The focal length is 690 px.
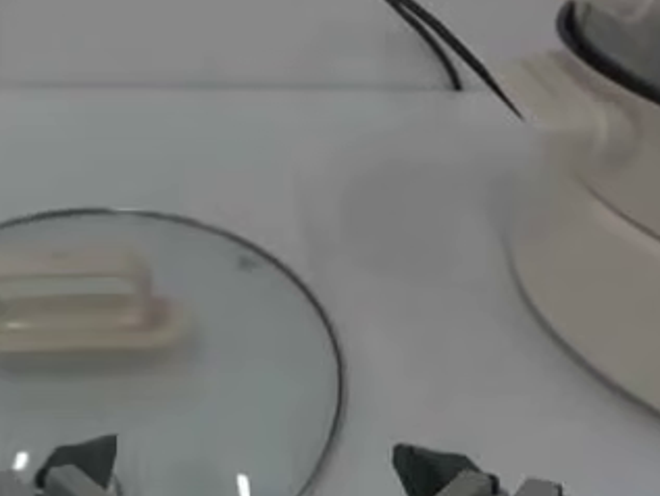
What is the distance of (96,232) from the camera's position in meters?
0.431

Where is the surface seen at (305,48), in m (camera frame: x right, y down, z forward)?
(-0.026, -0.182, 0.645)

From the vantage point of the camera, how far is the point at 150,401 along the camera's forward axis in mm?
326

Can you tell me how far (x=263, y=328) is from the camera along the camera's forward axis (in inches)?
14.91

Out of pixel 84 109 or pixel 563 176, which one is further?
pixel 84 109

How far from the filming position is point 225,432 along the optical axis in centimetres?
31.7

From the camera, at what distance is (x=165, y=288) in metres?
0.394

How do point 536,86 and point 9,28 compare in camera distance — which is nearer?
point 536,86

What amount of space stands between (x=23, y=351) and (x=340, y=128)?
365 mm

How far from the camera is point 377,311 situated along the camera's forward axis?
0.412 meters

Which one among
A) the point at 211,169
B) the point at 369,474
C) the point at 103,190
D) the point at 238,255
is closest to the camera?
the point at 369,474

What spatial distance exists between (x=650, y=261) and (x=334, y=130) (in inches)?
12.43

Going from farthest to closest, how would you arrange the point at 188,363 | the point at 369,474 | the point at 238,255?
1. the point at 238,255
2. the point at 188,363
3. the point at 369,474

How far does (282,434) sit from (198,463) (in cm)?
4.3

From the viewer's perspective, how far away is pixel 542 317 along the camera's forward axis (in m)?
0.423

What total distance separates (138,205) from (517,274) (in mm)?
255

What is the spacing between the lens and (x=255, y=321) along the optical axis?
0.383 meters

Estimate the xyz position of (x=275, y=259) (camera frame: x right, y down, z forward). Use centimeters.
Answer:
(-3.5, 0.7, 42.7)

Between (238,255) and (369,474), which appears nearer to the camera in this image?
(369,474)

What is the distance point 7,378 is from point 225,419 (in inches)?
4.47

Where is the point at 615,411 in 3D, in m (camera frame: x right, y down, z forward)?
(0.142, 0.083, 0.368)

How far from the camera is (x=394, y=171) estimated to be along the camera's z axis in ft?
1.806

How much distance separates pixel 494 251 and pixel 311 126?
0.208m
